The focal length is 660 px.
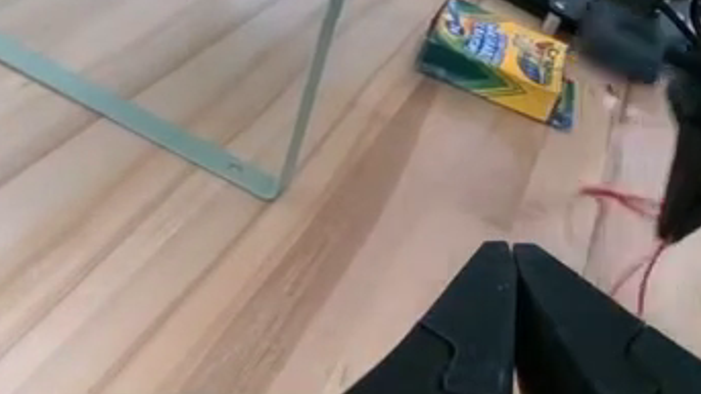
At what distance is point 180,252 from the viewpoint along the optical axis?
0.306 metres

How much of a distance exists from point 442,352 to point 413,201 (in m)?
0.295

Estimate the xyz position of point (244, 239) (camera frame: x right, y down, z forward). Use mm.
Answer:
(-47, 19, 318)

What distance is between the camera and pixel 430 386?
6.2 cm

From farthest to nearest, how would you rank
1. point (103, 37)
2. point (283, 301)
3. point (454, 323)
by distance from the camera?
point (103, 37) > point (283, 301) > point (454, 323)

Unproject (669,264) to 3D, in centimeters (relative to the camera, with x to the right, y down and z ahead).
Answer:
(19.2, 4.1, 37.7)

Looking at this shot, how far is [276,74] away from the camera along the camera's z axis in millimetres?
409

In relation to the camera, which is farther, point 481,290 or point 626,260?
point 626,260

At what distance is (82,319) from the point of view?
0.901 ft

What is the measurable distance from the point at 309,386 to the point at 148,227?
103mm

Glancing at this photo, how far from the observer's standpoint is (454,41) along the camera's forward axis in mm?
445

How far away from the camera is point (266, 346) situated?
283 millimetres

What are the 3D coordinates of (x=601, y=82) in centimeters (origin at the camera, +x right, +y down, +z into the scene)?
(20.1, -9.1, 50.3)

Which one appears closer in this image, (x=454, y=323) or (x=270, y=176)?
(x=454, y=323)

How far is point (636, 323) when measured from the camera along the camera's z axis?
72mm

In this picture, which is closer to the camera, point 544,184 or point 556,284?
point 556,284

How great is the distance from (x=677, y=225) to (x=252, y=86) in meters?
0.250

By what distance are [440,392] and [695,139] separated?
275 mm

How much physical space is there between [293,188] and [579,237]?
166 mm

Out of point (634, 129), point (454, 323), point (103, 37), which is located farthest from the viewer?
point (634, 129)

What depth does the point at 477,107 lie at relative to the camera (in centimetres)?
43.8

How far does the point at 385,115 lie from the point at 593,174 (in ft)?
0.470

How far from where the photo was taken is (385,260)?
329 mm
